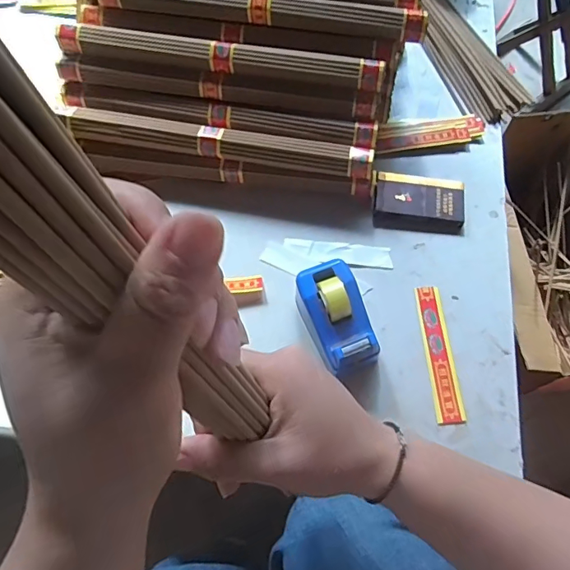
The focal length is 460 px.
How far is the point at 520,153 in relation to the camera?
2.461 feet

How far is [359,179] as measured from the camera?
1.637 ft

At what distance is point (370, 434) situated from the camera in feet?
0.844

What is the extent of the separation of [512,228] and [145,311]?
731 millimetres

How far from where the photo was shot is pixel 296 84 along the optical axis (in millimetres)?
494

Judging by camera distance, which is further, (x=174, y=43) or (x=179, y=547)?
(x=179, y=547)

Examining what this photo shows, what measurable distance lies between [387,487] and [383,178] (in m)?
0.357

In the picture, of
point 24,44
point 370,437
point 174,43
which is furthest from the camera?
point 24,44

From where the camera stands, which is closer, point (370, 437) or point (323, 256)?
point (370, 437)

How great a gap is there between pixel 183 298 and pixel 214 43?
1.463 feet

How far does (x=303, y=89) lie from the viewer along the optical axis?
49.5 centimetres

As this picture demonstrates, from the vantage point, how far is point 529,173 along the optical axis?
75.9 centimetres

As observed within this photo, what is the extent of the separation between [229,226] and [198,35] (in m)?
0.212

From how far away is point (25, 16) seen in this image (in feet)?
2.169

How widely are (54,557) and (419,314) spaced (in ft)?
1.233

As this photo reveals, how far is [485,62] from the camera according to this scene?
0.578m

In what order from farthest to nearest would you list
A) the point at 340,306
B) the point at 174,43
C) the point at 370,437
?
the point at 174,43, the point at 340,306, the point at 370,437

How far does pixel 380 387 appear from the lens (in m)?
0.439

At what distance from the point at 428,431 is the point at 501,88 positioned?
1.438 feet

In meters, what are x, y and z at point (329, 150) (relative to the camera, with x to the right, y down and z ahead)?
(0.048, -0.145, 0.484)

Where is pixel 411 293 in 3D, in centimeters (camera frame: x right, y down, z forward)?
(13.4, 0.8, 47.4)

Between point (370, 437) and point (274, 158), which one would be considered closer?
point (370, 437)

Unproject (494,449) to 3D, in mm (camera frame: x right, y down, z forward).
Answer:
(190, 148, 408)
